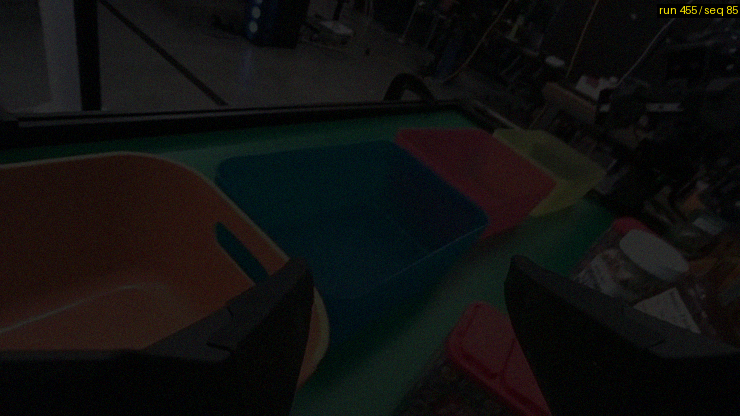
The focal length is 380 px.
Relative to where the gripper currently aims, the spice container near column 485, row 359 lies 41 mm right and 66 mm down.
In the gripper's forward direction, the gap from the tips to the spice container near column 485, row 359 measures 42 mm.
